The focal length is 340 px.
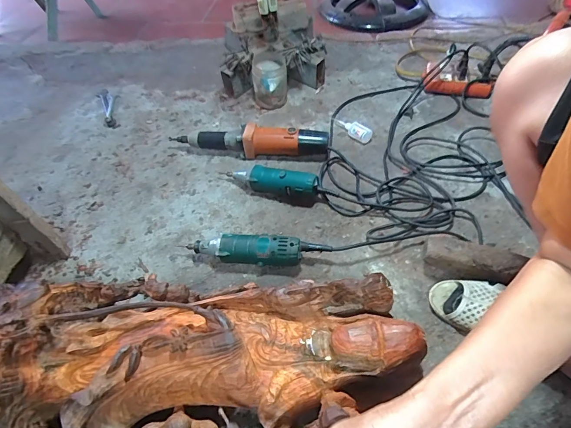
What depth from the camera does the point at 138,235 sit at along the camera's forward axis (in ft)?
2.283

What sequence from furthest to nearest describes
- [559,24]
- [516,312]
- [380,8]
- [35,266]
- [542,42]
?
1. [380,8]
2. [559,24]
3. [35,266]
4. [542,42]
5. [516,312]

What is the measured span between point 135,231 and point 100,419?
0.403 meters

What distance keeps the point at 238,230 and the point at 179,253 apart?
123mm

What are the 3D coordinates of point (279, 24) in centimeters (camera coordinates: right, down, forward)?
(-1.7, -54.1, 94.8)

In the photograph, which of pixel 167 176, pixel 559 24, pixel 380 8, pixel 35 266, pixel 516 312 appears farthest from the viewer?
pixel 380 8

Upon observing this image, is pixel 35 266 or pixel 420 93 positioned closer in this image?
pixel 35 266

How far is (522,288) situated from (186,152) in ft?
2.501

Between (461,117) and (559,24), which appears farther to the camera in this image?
(559,24)

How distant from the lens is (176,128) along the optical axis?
3.037 feet

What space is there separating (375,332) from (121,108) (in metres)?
0.965

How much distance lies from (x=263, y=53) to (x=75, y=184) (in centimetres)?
60.8

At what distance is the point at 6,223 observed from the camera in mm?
570

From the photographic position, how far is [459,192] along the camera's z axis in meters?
0.702

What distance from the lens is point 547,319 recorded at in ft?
0.939

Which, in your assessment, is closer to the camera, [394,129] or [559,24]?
[394,129]

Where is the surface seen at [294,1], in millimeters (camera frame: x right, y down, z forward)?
(26, -632, 986)

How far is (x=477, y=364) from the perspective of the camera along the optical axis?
0.883ft

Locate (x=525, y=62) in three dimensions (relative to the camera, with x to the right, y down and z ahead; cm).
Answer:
(23.8, -15.0, 32.8)

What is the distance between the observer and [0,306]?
405 mm

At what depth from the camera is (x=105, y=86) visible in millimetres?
1067

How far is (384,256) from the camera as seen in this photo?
62.9cm

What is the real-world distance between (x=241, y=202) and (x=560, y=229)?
558 mm
